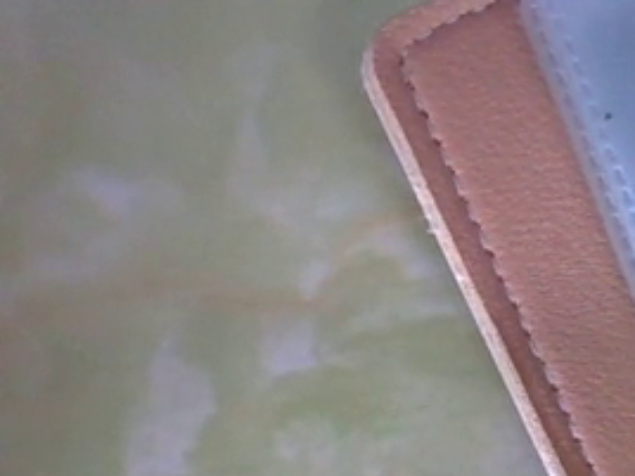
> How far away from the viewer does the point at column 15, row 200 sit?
0.095 m.
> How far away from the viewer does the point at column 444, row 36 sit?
0.097 m.
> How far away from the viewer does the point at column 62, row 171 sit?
0.095 m.
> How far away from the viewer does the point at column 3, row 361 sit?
0.094 m.
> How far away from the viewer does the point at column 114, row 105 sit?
0.096 m.
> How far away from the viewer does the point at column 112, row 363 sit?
0.095 m.
